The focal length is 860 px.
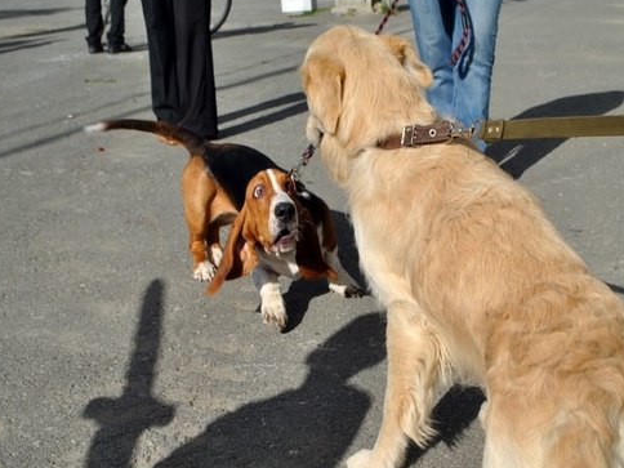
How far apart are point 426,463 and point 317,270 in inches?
54.8

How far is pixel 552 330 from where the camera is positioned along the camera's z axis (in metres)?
2.18

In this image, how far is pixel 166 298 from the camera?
14.7ft

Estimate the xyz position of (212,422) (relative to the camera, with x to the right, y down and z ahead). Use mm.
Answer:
(-387, 730, 3329)

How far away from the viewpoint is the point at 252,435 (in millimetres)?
3244

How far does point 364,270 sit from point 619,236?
8.24 ft

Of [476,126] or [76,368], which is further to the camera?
[76,368]

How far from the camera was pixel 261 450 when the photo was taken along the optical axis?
3.15 meters

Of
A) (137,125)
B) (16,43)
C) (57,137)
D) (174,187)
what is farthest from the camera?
(16,43)

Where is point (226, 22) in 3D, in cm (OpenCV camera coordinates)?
(-157, -389, 1594)

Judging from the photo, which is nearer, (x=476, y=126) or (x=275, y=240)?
(x=476, y=126)

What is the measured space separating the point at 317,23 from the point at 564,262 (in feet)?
44.8

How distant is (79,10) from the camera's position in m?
19.9

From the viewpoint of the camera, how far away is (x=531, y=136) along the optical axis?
10.2 ft

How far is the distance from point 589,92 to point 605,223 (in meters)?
4.22

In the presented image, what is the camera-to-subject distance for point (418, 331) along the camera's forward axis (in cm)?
281

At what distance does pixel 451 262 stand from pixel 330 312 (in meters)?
1.82

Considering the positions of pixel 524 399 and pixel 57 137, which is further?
pixel 57 137

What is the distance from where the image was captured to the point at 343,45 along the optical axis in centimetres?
320

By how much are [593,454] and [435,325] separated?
0.87 m

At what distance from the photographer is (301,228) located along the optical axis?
4.16 metres

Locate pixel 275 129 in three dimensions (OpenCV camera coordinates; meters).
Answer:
(-0.33, -0.94, 7.78)

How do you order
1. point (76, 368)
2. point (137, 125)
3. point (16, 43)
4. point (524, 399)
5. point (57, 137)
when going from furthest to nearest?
point (16, 43) > point (57, 137) > point (137, 125) > point (76, 368) > point (524, 399)
